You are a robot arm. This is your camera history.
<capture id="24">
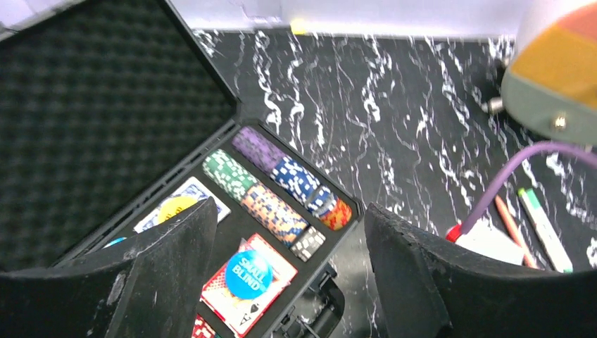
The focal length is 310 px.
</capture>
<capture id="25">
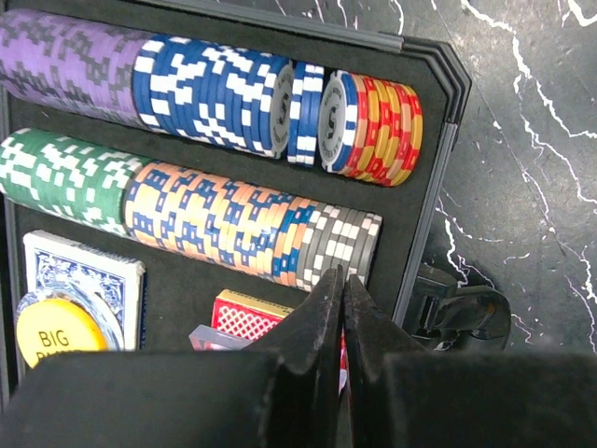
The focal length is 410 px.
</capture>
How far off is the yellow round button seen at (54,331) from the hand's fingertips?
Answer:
~0.148 m.
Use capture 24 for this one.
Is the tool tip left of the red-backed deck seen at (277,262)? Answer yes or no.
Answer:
No.
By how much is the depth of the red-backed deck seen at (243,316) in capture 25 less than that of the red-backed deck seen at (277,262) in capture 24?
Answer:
0.158 m.
